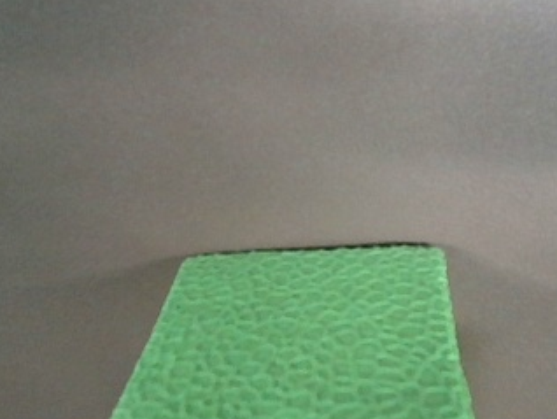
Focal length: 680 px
range offset the spot at 49,65 behind the spot at 419,356 = 0.031 meters
closer to camera (the spot at 522,370 vs the green block at 293,386) = the green block at 293,386
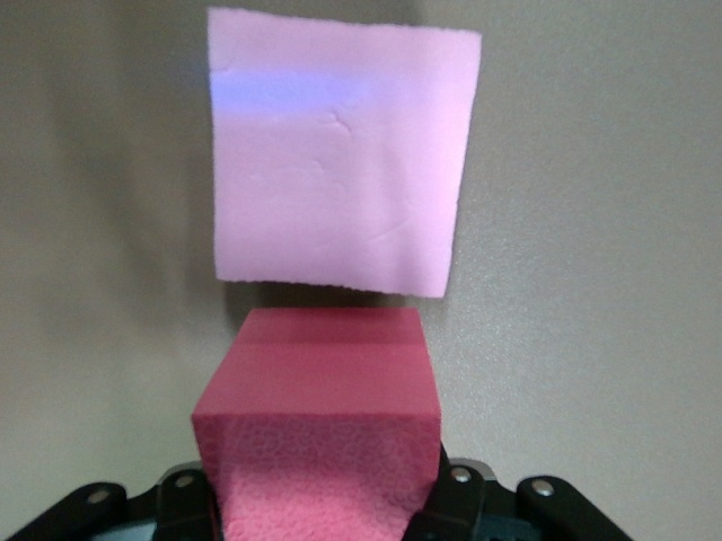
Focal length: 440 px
closer to camera (the red foam cube at 322,417 vs the spot at 23,468) = the red foam cube at 322,417
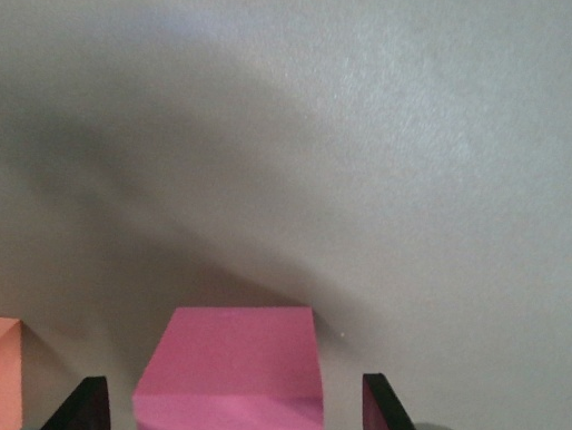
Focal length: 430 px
closer to camera (the reddish-pink block at 228,394 vs the spot at 66,89) = the reddish-pink block at 228,394
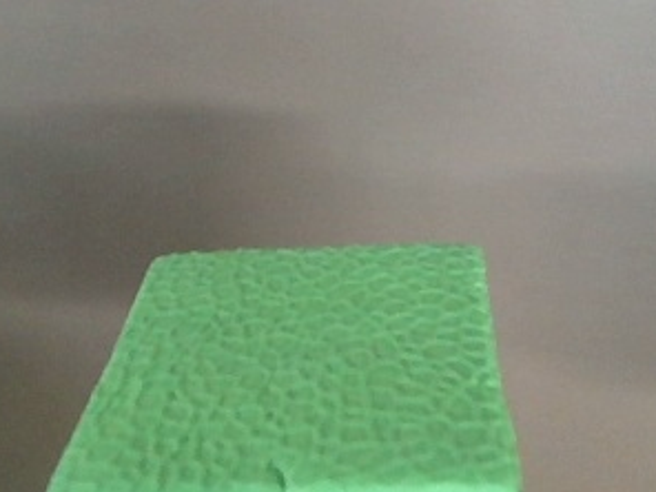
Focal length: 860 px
closer to camera (the spot at 561,72 vs the green block at 289,431) = the green block at 289,431
